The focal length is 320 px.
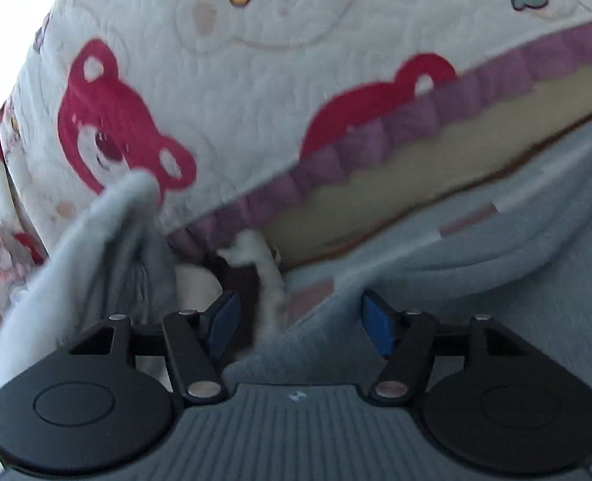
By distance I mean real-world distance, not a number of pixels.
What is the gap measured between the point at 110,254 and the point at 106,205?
0.134 ft

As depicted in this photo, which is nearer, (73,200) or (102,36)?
(102,36)

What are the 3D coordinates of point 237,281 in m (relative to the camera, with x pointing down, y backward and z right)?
(0.047, -0.352, -0.066)

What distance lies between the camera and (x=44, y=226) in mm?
451

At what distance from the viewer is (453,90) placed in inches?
10.15

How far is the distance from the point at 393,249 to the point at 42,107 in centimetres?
54.6

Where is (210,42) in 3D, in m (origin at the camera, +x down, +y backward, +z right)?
(-0.191, -0.257, -0.084)

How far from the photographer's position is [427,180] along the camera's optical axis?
0.33 metres

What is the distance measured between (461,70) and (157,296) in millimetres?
345

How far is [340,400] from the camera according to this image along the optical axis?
60mm

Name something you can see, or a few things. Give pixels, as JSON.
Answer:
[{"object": "grey garment", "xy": [484, 283]}]

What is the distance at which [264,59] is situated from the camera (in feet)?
0.87

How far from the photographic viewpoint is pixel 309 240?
0.41 meters

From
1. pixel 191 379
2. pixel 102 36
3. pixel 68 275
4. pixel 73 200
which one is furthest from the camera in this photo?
pixel 73 200

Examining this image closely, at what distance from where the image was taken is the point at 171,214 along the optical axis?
0.41 meters

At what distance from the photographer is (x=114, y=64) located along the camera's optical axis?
0.28m

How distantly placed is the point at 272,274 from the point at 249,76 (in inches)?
9.39

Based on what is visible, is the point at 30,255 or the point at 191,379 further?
the point at 30,255
